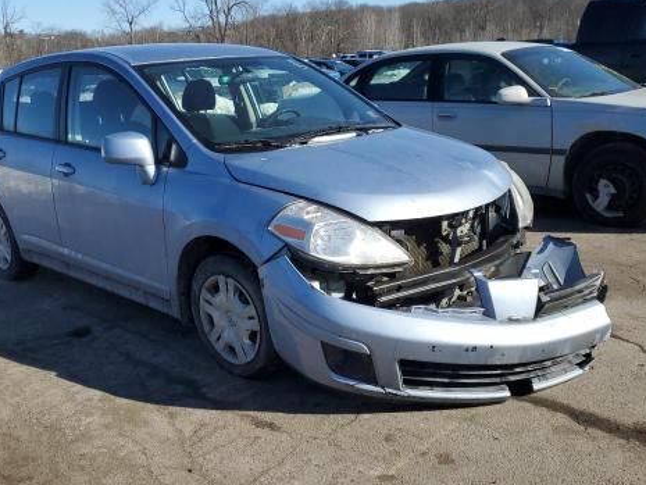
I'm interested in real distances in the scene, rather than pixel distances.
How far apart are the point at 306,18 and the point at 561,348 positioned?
227 feet

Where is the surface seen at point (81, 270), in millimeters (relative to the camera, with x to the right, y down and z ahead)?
(-1611, 185, 4946)

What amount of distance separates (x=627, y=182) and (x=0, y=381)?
5061 millimetres

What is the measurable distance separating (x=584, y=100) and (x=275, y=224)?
13.6ft

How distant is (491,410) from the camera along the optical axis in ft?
11.5

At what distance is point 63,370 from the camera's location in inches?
168

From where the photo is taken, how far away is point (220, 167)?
3.82 meters

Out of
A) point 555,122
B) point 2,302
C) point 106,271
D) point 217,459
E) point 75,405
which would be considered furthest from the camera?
point 555,122

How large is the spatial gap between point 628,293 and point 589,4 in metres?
6.28

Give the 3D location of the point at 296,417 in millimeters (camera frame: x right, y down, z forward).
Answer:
(-126, 833, 3545)

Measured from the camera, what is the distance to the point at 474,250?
378 cm

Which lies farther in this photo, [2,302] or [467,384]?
[2,302]

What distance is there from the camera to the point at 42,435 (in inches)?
140

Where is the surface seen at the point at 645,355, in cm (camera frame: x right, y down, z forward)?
(172, 60, 403)

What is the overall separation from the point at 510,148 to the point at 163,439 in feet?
15.1

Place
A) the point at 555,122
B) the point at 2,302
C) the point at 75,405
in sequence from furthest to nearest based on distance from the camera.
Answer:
the point at 555,122
the point at 2,302
the point at 75,405

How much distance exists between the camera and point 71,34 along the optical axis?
6448 centimetres

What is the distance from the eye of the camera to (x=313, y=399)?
12.2 ft

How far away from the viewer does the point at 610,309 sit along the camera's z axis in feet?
15.5

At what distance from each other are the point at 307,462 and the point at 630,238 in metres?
4.10

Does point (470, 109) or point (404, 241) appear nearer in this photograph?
point (404, 241)

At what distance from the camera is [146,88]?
4.27 meters

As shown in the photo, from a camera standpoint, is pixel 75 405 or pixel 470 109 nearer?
pixel 75 405
